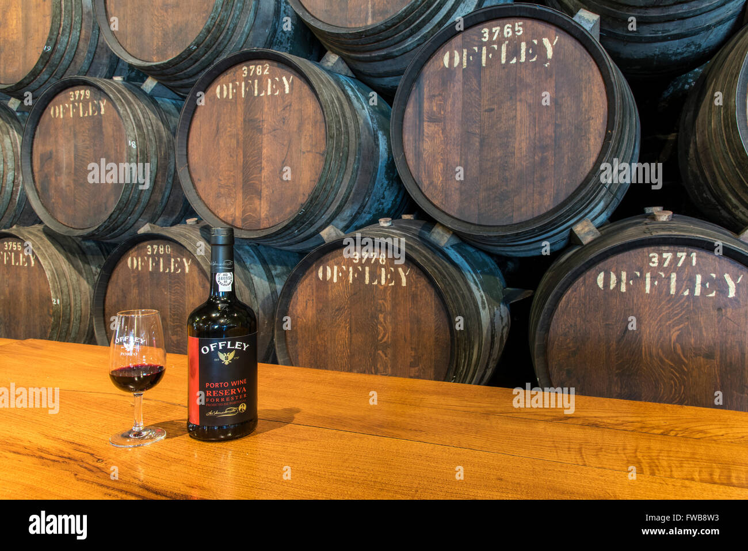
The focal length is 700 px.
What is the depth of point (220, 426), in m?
0.980
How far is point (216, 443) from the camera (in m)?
0.982
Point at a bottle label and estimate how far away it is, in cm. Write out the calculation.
Pixel: (222, 380)
Endpoints: (217, 426), (226, 338)
Span in pixels = √((226 - 217)² + (426 - 338)²) = 88 px
Real span ≈ 12.3 cm
Distance = focal length × real span / span in pixels = 700 × 12.3 / 88 = 97.8 cm
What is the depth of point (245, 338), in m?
0.985
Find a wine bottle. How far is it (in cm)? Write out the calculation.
Pixel: (221, 353)
Endpoints: (221, 439), (223, 227)
Span in pixels = √((223 - 221)² + (439 - 227)²) = 212 px
Real span ≈ 29.6 cm
Distance = focal length × real span / span in pixels = 700 × 29.6 / 212 = 97.7 cm
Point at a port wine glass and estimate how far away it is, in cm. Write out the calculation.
Pixel: (137, 368)
Endpoints: (134, 446), (137, 310)
Span in pixels = √((137 - 134)² + (446 - 310)²) = 136 px
Real span ≈ 19.5 cm
Distance = focal length × real span / span in pixels = 700 × 19.5 / 136 = 100.4 cm
